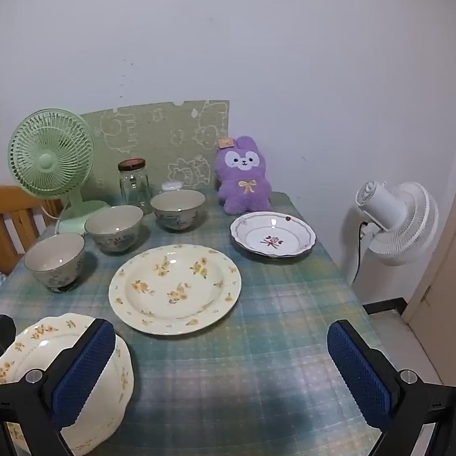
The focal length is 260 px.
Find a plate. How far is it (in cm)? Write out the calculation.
Location: (173, 288)
Opposite edges: (110, 299), (241, 280)
Size in the image = √((241 − 110)² + (299 − 280)²) = 132 px
Real size ≈ 20.1 cm
Depth = focal length × real size ÷ size in the image = 260 × 20.1 ÷ 132 = 39.6 cm
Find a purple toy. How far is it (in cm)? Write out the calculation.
Location: (240, 169)
Opposite edges: (219, 179), (265, 171)
Size in the image = √((265 − 219)² + (179 − 171)²) = 47 px
Real size ≈ 12.2 cm
Depth = focal length × real size ÷ size in the image = 260 × 12.2 ÷ 47 = 67.5 cm
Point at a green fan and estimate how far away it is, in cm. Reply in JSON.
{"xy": [51, 146], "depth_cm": 41.5}
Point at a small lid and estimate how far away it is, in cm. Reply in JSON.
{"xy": [129, 165], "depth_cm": 56.7}
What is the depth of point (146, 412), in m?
0.241
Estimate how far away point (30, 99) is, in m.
0.515
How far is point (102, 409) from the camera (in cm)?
22.6
